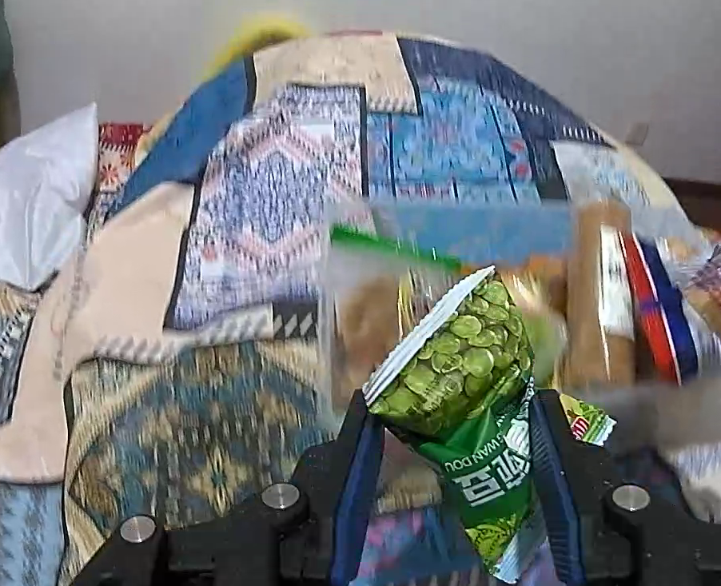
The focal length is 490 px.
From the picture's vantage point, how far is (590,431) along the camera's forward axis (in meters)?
0.123

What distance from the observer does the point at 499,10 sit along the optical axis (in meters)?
1.228

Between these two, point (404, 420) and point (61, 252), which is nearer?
point (404, 420)

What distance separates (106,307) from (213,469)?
166 millimetres

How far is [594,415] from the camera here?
0.416 feet

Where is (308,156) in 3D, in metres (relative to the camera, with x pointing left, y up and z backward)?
(0.057, 0.141, -0.500)

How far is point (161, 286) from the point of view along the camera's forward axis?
0.367 metres

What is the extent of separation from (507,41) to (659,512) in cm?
151.0

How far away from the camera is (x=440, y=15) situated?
1.238m

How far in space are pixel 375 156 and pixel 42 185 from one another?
1.936ft

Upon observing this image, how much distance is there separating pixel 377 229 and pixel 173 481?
0.188m

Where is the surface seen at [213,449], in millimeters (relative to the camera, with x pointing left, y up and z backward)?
(84, -86, -256)

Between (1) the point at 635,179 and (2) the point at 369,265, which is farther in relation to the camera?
(1) the point at 635,179

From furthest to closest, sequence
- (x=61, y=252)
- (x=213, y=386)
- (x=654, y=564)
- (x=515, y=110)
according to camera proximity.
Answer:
(x=61, y=252) > (x=515, y=110) > (x=213, y=386) > (x=654, y=564)

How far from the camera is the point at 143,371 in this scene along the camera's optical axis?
0.294 m

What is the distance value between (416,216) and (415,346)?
0.192 m

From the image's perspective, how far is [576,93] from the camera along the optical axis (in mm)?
1414

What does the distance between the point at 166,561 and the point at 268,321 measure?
25.2 centimetres

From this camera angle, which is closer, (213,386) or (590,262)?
(590,262)

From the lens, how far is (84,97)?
1290 millimetres

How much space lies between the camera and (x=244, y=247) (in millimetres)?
407

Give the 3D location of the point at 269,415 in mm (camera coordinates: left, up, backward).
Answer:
(53, -68, -269)

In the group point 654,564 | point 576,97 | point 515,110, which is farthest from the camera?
point 576,97
